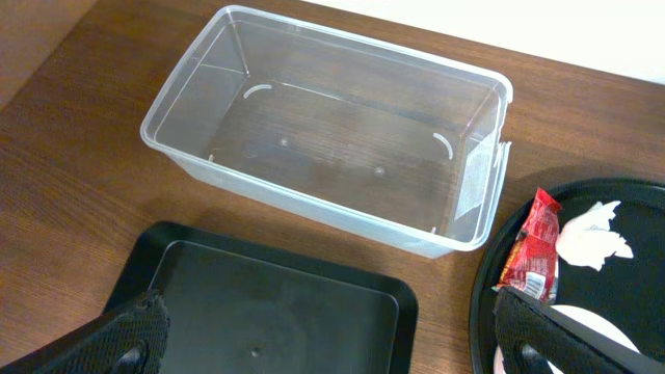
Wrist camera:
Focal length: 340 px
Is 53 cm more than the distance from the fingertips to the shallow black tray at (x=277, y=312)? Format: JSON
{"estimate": true}
